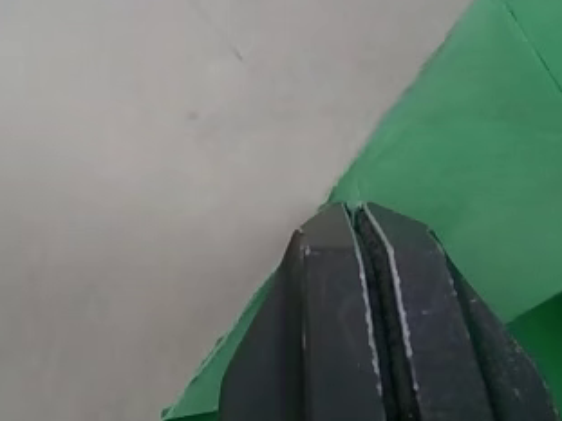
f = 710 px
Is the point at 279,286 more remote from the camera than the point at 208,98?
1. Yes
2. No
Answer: 2
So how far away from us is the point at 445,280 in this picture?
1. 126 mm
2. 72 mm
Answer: 2
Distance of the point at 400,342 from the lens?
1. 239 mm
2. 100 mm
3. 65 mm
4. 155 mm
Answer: 3
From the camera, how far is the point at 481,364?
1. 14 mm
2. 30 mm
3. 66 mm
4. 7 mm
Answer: 3
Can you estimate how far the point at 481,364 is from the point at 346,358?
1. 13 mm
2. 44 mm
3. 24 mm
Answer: 1
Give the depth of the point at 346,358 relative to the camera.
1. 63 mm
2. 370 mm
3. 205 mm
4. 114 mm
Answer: 1
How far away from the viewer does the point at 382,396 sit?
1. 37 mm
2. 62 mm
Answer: 2
